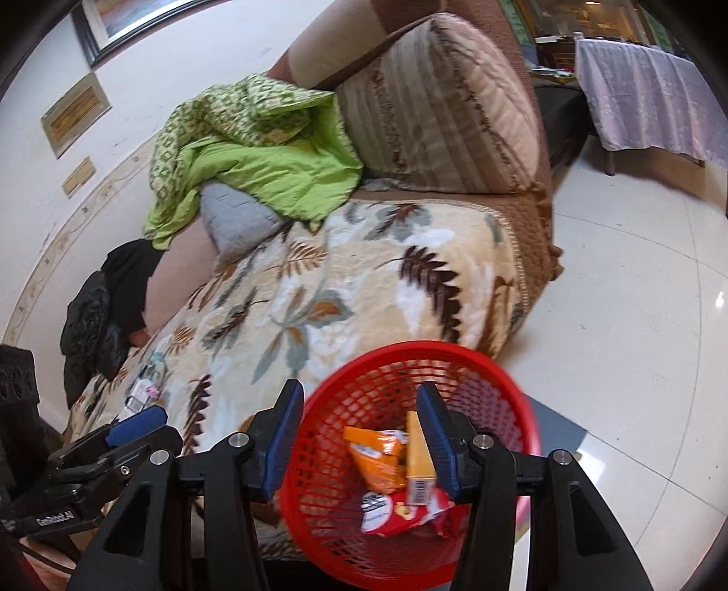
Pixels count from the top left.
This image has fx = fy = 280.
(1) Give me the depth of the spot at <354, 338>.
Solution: Around 0.315 m.
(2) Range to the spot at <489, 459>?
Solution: 0.066 m, roughly.
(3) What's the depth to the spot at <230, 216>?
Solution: About 0.683 m from the camera.
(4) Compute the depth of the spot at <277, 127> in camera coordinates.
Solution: The camera is 0.664 m from the spot at <277, 127>.
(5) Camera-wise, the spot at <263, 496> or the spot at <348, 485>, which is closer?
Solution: The spot at <263, 496> is nearer.
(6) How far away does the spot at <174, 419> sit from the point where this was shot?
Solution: 0.348 m.
